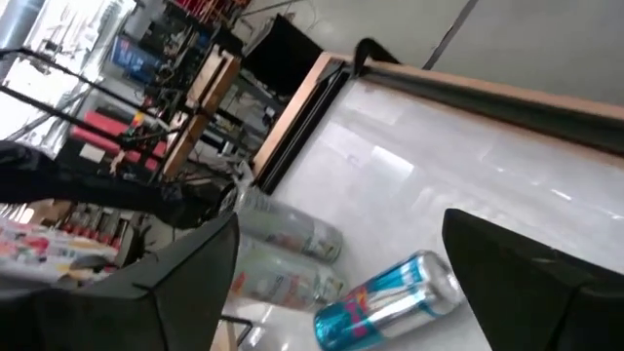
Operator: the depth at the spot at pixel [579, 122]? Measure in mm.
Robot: 236
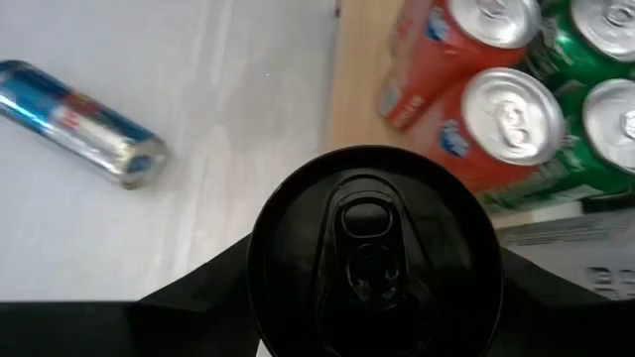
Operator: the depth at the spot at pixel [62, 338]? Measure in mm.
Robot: 36
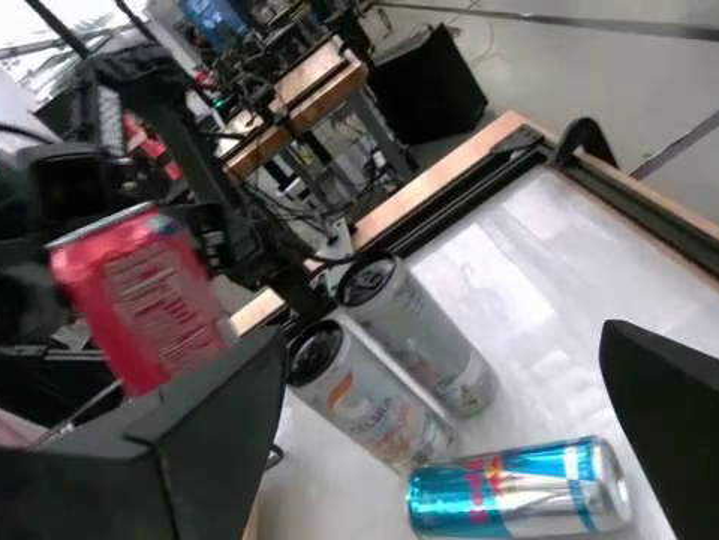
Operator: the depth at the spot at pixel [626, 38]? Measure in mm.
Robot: 2479
